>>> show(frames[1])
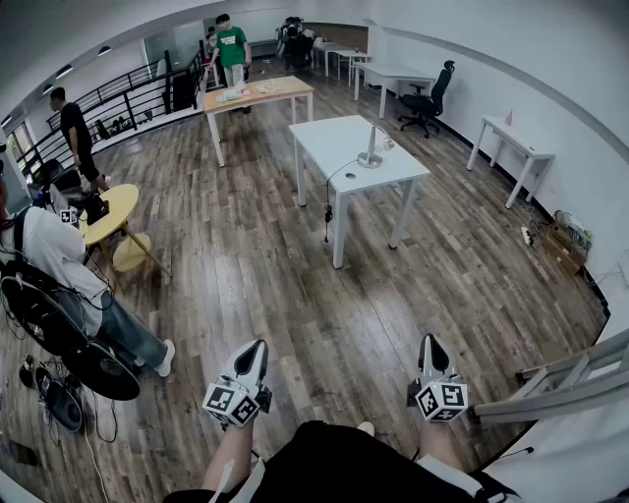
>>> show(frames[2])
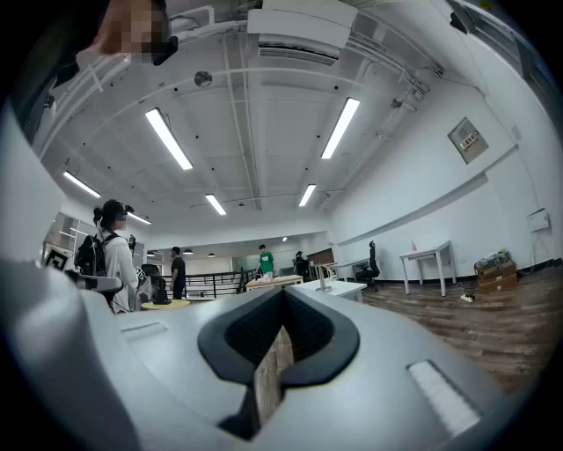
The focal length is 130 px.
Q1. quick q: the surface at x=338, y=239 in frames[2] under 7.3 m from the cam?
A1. Yep

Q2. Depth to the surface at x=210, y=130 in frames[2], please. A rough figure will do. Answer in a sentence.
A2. The image puts the surface at x=210, y=130 in frames[2] at a depth of 2.1 m.

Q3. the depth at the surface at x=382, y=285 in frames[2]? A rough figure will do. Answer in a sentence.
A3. The depth of the surface at x=382, y=285 in frames[2] is 2.7 m.

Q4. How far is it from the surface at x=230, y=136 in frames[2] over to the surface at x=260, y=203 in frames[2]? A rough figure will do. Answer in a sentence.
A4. Going straight from the surface at x=230, y=136 in frames[2] to the surface at x=260, y=203 in frames[2] covers 2.9 m.

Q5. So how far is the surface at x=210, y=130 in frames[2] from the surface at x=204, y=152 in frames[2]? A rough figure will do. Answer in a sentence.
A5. The distance separating the surface at x=210, y=130 in frames[2] and the surface at x=204, y=152 in frames[2] is roughly 0.6 m.

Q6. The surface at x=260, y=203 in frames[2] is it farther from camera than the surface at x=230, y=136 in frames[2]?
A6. Yep

